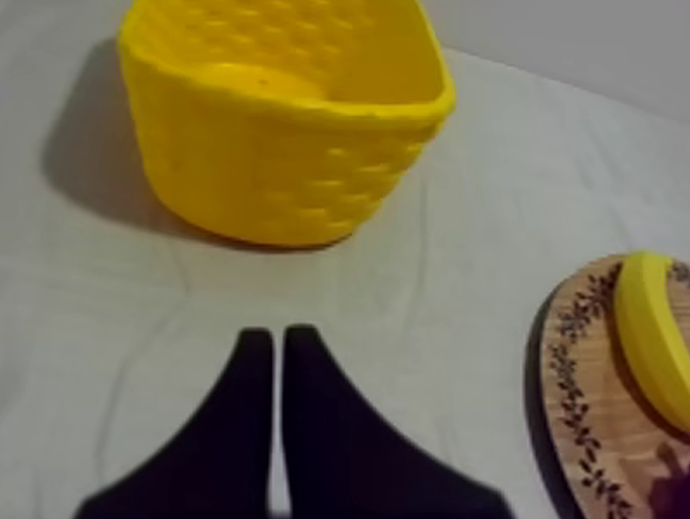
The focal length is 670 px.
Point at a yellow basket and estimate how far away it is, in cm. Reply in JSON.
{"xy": [271, 141], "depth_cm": 33.6}
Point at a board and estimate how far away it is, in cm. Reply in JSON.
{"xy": [623, 453], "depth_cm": 34.0}
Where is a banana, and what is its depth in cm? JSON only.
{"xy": [659, 358], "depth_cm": 36.3}
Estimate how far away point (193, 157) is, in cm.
35.7
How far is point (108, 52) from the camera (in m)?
0.555
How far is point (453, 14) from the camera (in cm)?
67.4
